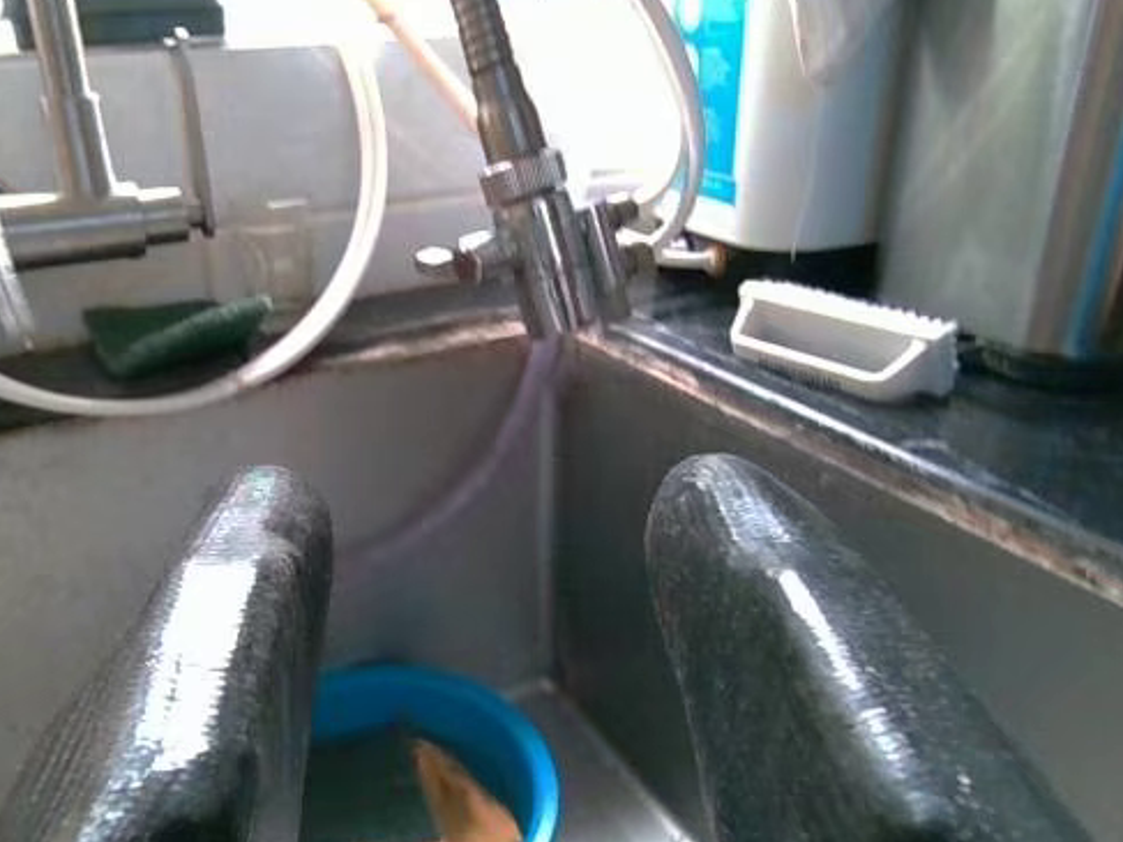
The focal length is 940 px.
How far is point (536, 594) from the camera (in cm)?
48.8
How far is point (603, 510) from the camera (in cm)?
42.9
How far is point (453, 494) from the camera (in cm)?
45.0
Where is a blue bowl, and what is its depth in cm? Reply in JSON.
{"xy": [455, 711], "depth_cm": 43.4}
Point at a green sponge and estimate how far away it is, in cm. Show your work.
Position in the image: (137, 337)
Edges: (92, 344), (253, 333)
Apparent size = sqrt((253 - 92)^2 + (344 - 333)^2) = 161 px
True size: about 6.7 cm
Depth = focal length * true size / apparent size = 940 * 6.7 / 161 = 39.1 cm
